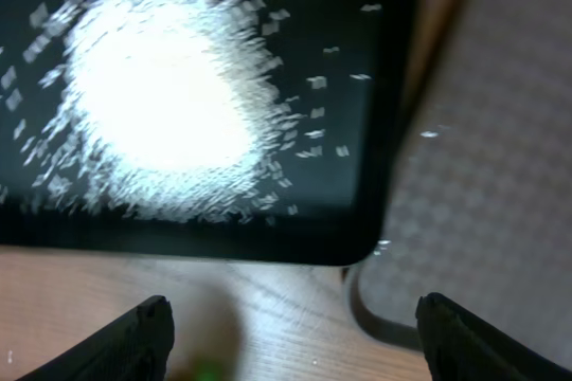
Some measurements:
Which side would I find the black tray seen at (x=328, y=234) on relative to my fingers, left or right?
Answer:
Right
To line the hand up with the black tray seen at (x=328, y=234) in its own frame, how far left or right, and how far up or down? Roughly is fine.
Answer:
3 cm to the right, then 6 cm down
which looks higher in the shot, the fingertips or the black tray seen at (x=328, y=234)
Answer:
The black tray seen at (x=328, y=234)
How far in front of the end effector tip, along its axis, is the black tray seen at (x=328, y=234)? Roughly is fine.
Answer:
13 cm
